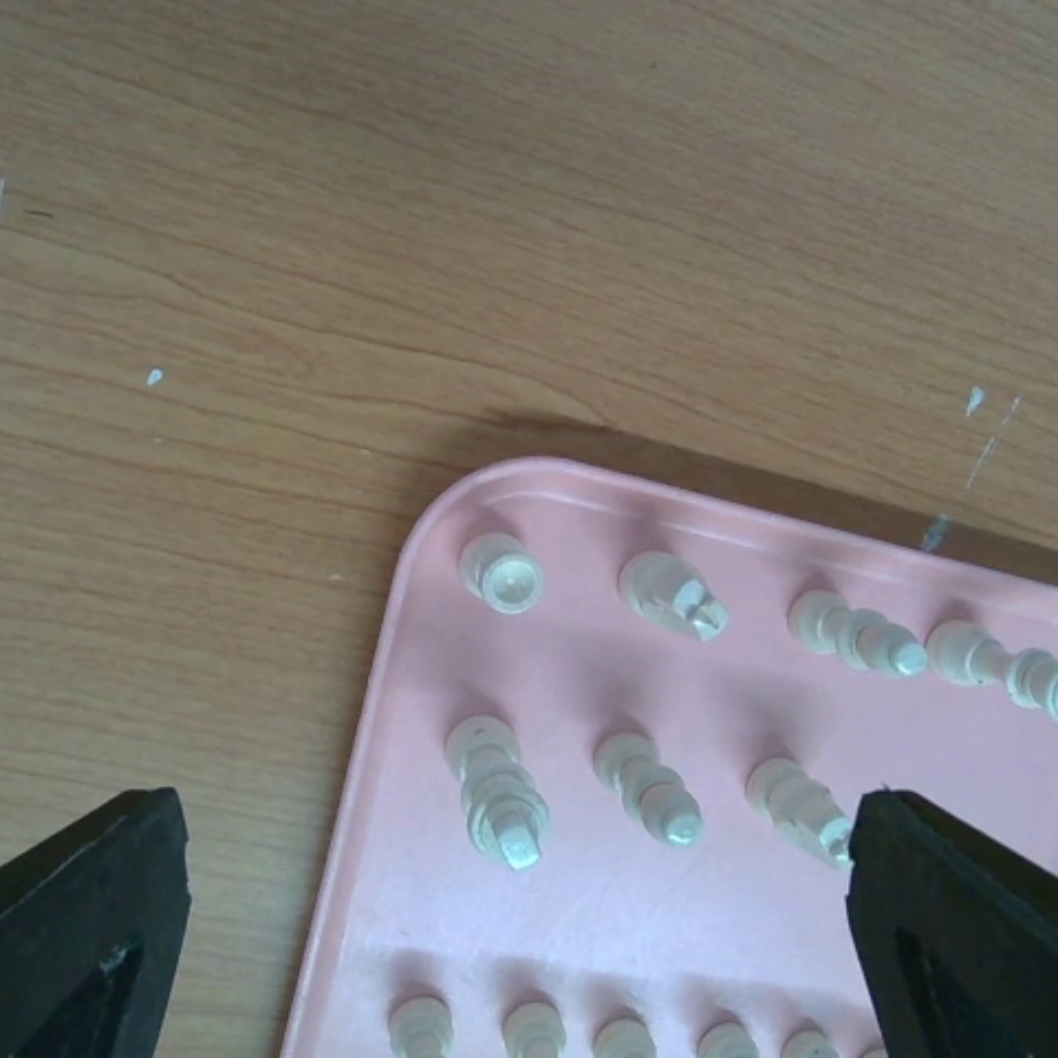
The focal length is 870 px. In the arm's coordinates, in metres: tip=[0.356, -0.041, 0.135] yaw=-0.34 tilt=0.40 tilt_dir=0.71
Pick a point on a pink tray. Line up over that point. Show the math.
Pink tray: at (726, 926)
Going straight down, the gripper lands at: (421, 632)
Offset right in the image ≈ 0.082 m
Offset up in the image ≈ -0.085 m
Image right, in the arm's axes = (cos(yaw), sin(yaw)) = (cos(-0.34), sin(-0.34)) = (0.943, -0.333)
Image up, in the arm's axes = (-sin(yaw), cos(yaw)) = (0.333, 0.943)
Move = offset right · image right + offset up · image up = 0.082 · (0.943, -0.333) + (-0.085) · (0.333, 0.943) = (0.049, -0.107) m
New position = tip + move = (0.356, -0.041) + (0.049, -0.107) = (0.405, -0.148) m
Length of the move = √(0.049² + (-0.107)²) = 0.118 m
Lined up before the move (within 0.02 m)? 0.118 ≥ 0.02, so no
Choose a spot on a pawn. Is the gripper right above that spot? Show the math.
Pawn: at (867, 640)
Going straight down, the gripper lands at: (421, 632)
Offset right in the image ≈ 0.101 m
Offset up in the image ≈ 0.001 m
Image right, in the arm's axes = (cos(yaw), sin(yaw)) = (cos(-0.34), sin(-0.34)) = (0.943, -0.333)
Image up, in the arm's axes = (-sin(yaw), cos(yaw)) = (0.333, 0.943)
Move = offset right · image right + offset up · image up = 0.101 · (0.943, -0.333) + 0.001 · (0.333, 0.943) = (0.096, -0.033) m
New position = tip + move = (0.356, -0.041) + (0.096, -0.033) = (0.452, -0.074) m
Length of the move = √(0.096² + (-0.033)²) = 0.102 m
Lined up (within 0.02 m)? 0.102 ≥ 0.02, so no
